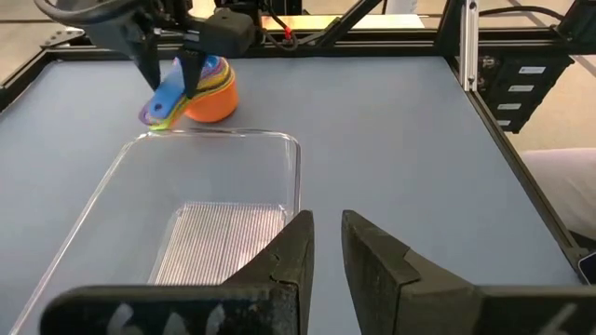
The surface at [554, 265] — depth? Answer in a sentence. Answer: The depth of the surface at [554, 265] is 288 millimetres.
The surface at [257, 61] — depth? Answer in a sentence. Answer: The depth of the surface at [257, 61] is 538 millimetres.
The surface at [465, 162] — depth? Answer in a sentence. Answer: The depth of the surface at [465, 162] is 377 millimetres.
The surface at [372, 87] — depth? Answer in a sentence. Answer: The depth of the surface at [372, 87] is 484 millimetres.
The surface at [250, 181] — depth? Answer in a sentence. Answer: The depth of the surface at [250, 181] is 318 millimetres.
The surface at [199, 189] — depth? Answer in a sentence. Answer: The depth of the surface at [199, 189] is 328 millimetres.
